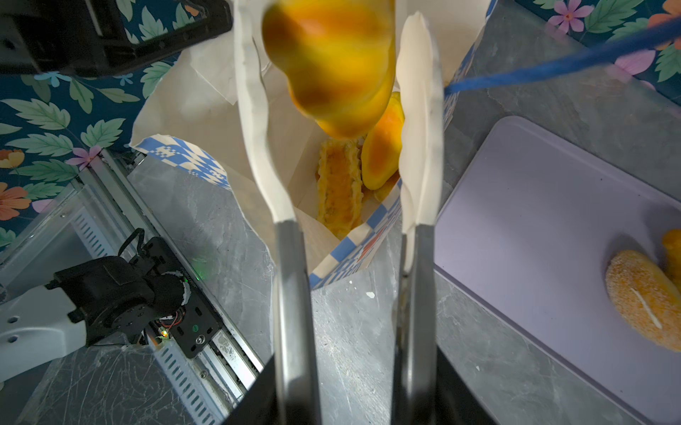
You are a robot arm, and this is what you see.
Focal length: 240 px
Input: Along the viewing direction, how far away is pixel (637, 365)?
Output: roughly 31.6 cm
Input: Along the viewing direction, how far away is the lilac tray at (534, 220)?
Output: roughly 36.1 cm
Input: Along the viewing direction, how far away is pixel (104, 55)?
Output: roughly 13.1 cm
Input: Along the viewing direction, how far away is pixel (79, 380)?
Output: roughly 39.4 cm
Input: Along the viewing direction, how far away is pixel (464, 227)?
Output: roughly 37.1 cm
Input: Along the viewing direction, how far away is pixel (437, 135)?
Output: roughly 7.6 cm
